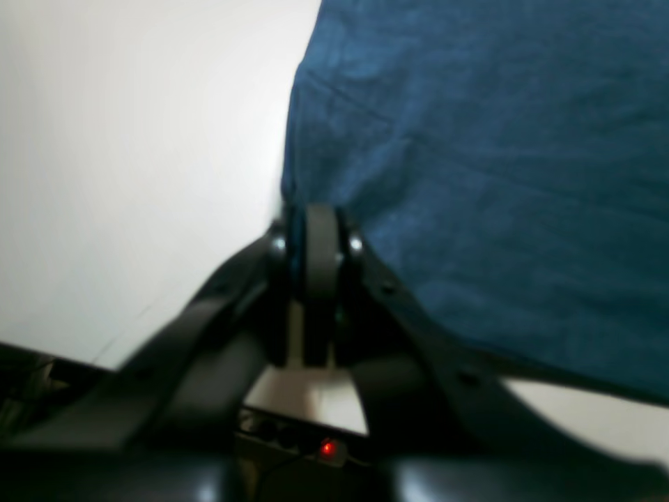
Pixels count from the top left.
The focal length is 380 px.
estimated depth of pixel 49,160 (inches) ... 6.6
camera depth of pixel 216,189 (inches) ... 6.6
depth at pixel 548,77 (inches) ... 7.9
